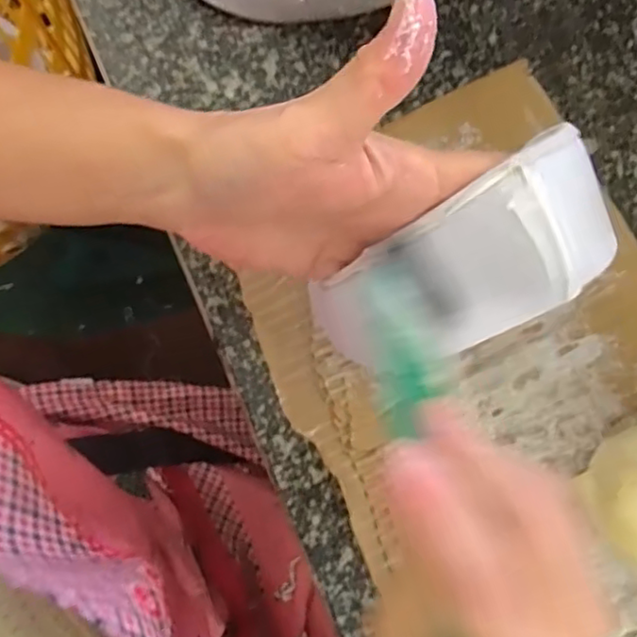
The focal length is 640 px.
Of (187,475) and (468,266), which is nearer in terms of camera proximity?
(468,266)

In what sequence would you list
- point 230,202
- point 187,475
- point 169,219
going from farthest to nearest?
point 187,475 → point 169,219 → point 230,202

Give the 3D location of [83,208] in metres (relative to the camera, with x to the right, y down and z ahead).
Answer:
(-0.084, -0.041, 0.242)

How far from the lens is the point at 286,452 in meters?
0.34

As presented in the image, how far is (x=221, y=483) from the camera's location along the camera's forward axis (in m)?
0.42

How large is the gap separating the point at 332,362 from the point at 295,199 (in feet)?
0.48

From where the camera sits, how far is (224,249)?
23.5 cm

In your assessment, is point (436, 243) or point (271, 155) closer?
point (271, 155)

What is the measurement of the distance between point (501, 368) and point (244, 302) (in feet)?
0.47

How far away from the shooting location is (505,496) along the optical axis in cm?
17.0

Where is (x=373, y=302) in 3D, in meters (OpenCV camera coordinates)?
(0.022, -0.006, 0.238)

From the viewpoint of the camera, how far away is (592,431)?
315 mm

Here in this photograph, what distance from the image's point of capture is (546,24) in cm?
36.7

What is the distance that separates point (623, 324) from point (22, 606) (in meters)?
0.30

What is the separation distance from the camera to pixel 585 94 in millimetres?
356

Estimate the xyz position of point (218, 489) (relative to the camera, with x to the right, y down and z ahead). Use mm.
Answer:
(-63, 112, 426)

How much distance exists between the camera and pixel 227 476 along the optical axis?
42.7 cm

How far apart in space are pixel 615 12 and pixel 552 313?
189 millimetres

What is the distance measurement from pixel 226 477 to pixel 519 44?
0.33 meters

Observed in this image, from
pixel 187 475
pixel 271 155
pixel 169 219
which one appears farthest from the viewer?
pixel 187 475

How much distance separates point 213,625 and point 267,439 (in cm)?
13.8

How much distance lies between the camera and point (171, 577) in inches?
14.11

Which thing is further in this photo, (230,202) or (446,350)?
(446,350)
